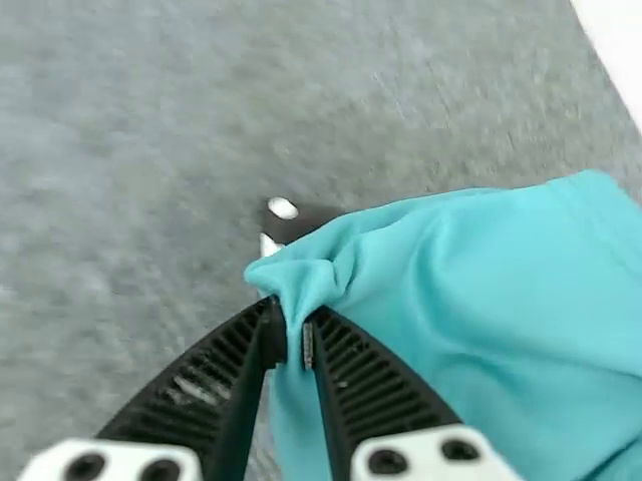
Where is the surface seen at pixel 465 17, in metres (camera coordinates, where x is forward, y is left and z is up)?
(0.332, -0.113, 0.157)

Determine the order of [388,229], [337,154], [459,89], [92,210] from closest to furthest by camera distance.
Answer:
[388,229] → [92,210] → [337,154] → [459,89]

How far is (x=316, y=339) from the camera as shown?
110 millimetres

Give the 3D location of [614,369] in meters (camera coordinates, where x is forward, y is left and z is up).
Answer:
(0.160, -0.106, -0.047)

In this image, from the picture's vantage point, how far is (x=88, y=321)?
0.673 ft

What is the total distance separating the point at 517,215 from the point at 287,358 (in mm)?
112

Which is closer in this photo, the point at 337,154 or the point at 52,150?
the point at 52,150

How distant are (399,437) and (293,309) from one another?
0.053m

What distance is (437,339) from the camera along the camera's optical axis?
16.5cm

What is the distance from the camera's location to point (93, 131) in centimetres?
22.6

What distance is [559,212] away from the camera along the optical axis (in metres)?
0.180

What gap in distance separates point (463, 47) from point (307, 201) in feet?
0.567

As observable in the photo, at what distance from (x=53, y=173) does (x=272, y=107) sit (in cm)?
11.8

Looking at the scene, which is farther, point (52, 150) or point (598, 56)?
point (598, 56)

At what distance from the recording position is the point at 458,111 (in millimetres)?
308

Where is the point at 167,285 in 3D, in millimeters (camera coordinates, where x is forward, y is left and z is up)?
(220, 68, -24)

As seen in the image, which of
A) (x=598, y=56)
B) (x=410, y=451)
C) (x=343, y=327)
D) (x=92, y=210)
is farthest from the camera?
(x=598, y=56)

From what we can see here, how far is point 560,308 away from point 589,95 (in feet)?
0.886

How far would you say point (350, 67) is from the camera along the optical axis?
28.7 centimetres

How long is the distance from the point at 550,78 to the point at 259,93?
0.763 ft

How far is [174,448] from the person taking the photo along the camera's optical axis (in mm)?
74

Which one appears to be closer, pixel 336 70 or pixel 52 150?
pixel 52 150

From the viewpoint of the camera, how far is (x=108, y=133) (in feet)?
0.750
